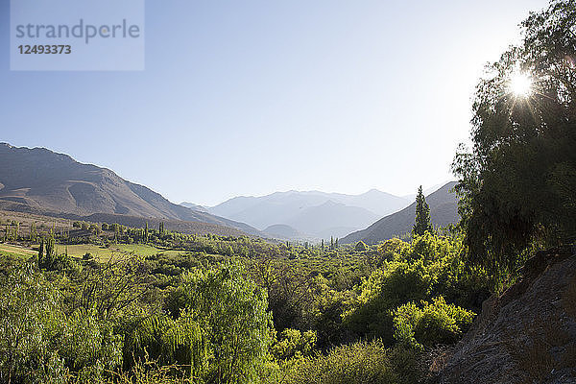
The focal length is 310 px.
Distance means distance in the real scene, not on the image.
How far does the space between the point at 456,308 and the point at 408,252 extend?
839cm

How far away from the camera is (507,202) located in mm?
10883

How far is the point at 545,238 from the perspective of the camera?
12094mm

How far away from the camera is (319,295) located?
35.2m

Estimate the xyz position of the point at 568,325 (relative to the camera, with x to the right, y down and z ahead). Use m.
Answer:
(6.57, 3.13, 7.36)

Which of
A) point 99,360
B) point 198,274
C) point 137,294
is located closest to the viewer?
point 99,360

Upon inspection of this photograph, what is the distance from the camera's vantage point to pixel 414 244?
24688 millimetres

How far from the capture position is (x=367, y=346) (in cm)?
1374

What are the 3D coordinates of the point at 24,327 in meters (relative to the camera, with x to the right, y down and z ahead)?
(-7.73, 3.99, 9.23)

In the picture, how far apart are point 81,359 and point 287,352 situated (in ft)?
42.9

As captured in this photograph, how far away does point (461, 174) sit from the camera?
43.7 ft

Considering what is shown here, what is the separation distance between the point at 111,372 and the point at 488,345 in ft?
36.2

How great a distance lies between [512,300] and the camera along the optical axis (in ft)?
35.6

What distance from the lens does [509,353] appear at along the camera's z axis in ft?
26.7

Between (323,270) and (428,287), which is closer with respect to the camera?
(428,287)

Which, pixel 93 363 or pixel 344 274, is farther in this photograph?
pixel 344 274

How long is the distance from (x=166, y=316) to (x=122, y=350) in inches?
92.2

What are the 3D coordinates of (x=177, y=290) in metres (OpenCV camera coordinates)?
(-10.18, 9.03, 28.89)

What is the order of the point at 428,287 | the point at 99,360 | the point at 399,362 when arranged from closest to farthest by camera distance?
1. the point at 99,360
2. the point at 399,362
3. the point at 428,287

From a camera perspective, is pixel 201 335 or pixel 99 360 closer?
pixel 99 360

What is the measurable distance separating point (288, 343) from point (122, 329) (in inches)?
446

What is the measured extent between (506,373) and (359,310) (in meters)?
13.5

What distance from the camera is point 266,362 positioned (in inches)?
512
